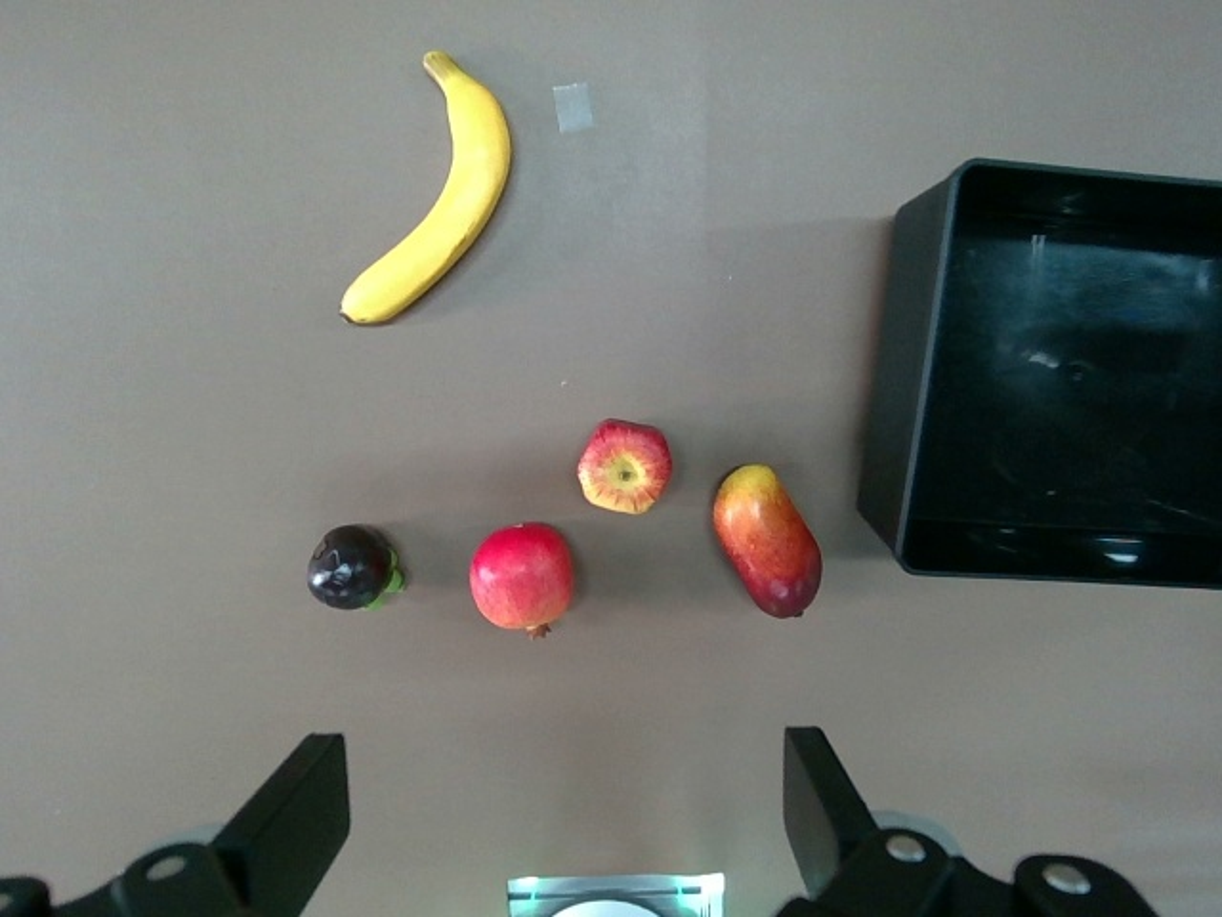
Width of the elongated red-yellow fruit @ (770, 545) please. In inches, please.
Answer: Around 2.3 inches.
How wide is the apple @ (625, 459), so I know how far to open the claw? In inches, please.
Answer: Around 2.5 inches.
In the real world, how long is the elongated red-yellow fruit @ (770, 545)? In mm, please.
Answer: Around 113 millimeters.
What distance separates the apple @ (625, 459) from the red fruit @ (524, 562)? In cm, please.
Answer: Around 10.3 centimeters.
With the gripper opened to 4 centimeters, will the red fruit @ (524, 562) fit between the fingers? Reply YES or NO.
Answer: NO.
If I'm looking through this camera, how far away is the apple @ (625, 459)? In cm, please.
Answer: Around 51.0 centimeters.
